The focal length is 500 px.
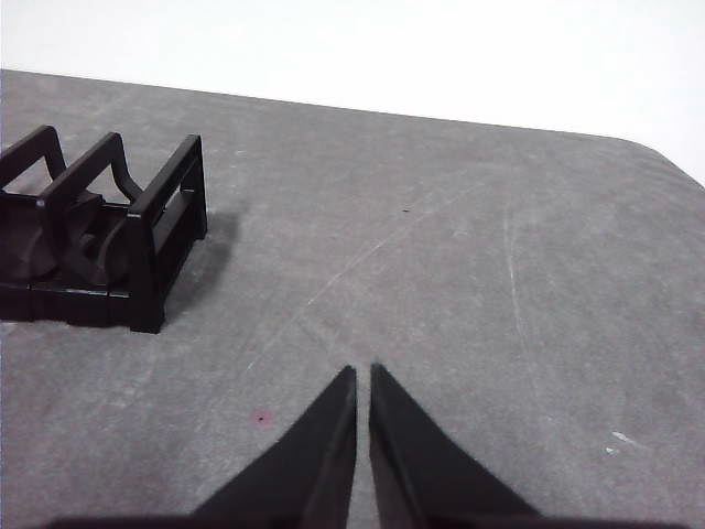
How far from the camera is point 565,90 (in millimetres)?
693

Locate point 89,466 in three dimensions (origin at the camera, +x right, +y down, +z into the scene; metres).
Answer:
(-0.119, 0.089, 0.219)

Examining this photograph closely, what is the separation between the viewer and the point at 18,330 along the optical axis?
0.280 meters

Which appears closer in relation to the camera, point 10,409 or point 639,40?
point 10,409

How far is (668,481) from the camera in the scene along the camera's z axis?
0.248 meters

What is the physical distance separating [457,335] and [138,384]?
0.622ft

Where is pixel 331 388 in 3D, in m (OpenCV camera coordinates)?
(-0.007, 0.027, 0.107)

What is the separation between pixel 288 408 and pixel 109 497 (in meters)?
0.086

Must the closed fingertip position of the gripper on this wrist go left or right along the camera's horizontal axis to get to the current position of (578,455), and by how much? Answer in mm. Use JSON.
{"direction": "right", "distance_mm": 110}

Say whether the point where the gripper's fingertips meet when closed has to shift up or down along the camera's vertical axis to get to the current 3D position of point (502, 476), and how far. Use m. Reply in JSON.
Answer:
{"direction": "down", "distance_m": 0.073}

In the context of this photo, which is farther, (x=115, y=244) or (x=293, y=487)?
(x=115, y=244)

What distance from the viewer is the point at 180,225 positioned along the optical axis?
335 millimetres

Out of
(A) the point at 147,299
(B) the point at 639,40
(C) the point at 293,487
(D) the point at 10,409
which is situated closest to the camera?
(C) the point at 293,487

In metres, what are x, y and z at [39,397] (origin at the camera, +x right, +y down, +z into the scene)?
(-0.159, 0.066, 0.245)

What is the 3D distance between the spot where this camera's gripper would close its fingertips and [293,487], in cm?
5.2

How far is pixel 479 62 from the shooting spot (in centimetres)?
67.5

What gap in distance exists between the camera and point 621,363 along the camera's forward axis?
0.318 metres

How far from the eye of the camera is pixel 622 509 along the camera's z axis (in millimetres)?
232

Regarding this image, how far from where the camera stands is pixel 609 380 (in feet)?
0.995

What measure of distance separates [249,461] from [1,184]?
0.215 meters

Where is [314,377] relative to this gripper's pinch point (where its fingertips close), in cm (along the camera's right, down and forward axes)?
(-2.7, 3.4, 15.4)

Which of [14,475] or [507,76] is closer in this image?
[14,475]

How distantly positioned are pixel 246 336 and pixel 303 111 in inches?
17.35

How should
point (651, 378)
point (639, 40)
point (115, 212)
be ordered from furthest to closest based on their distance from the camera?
point (639, 40), point (115, 212), point (651, 378)

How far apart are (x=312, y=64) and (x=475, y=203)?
1.087 feet

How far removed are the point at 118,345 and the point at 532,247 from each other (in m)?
0.327

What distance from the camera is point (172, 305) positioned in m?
0.313
